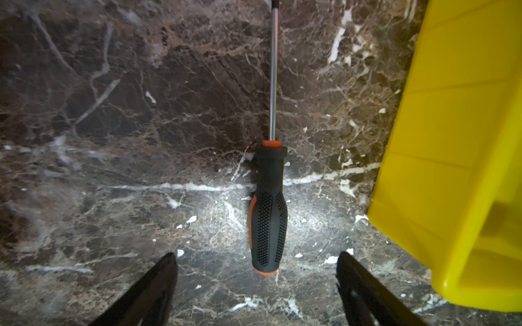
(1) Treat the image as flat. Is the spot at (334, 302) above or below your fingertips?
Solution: The spot at (334, 302) appears below the fingertips in the image.
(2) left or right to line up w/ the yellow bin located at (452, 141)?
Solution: Right, as far as I can tell.
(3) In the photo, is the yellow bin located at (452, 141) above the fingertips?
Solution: Yes.
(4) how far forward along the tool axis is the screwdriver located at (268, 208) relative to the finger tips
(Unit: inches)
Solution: Approx. 1.6 inches.
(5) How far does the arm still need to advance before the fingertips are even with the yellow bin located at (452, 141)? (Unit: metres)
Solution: Still 0.041 metres.
